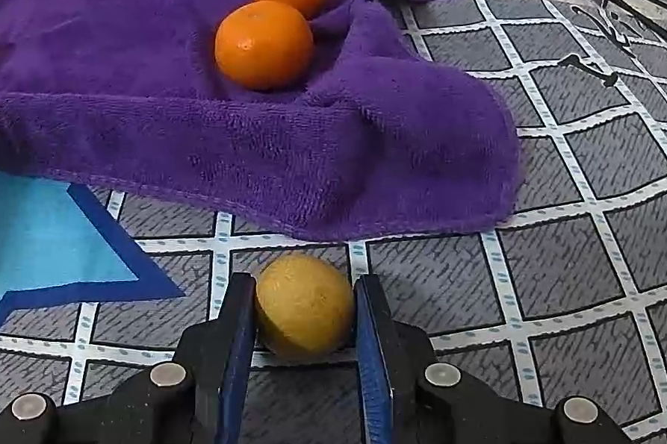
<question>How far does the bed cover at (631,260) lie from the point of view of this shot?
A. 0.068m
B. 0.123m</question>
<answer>B</answer>
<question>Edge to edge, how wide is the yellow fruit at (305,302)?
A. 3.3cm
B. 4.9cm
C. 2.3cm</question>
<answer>C</answer>
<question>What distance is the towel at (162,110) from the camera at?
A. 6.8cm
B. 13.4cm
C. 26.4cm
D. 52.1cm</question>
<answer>B</answer>
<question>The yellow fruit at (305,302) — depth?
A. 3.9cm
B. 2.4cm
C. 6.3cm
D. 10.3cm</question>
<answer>D</answer>
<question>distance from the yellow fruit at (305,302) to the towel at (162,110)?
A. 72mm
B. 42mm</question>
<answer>A</answer>
